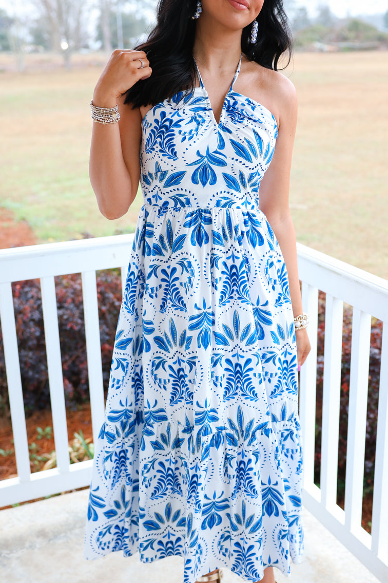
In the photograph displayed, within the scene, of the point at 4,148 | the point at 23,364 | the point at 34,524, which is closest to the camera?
the point at 34,524

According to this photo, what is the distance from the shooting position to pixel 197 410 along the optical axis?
1.46 meters

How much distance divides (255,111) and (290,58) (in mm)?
201

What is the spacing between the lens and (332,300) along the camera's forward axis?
1.92 meters

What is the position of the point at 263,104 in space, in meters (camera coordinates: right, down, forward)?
(0.16, -0.44, 1.51)

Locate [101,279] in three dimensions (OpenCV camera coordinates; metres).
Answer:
(-0.50, -0.06, 3.52)

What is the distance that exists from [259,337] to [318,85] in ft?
18.3

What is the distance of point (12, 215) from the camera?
6.44 m

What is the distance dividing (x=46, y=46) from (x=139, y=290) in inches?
180

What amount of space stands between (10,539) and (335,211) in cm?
490

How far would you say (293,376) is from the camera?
1573 mm

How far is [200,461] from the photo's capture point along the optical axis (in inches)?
58.1

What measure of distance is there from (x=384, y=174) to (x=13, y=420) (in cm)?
517

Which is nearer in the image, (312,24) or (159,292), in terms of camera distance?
(159,292)

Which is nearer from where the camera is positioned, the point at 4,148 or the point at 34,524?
the point at 34,524

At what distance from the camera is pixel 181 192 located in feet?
4.72

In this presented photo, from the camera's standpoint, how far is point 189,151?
55.4 inches

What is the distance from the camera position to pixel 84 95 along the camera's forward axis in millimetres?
6378

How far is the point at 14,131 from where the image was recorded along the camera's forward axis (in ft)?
21.7

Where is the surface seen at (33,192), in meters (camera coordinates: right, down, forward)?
(-1.61, -0.99, 6.52)

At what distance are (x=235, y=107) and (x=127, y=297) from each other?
507 mm

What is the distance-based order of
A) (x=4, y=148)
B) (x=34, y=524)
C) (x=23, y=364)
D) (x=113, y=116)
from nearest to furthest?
1. (x=113, y=116)
2. (x=34, y=524)
3. (x=23, y=364)
4. (x=4, y=148)

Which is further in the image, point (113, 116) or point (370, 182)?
point (370, 182)
